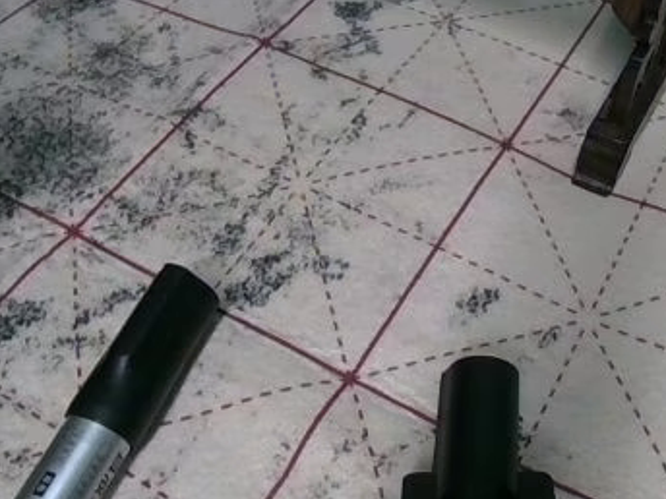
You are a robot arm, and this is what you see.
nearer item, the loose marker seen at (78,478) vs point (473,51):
the loose marker seen at (78,478)
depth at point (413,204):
240 mm
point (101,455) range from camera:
186 mm
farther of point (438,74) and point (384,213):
point (438,74)
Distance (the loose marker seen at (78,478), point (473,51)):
196 mm
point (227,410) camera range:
204 mm
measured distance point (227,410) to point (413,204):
85 mm
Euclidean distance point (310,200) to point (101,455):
98 mm
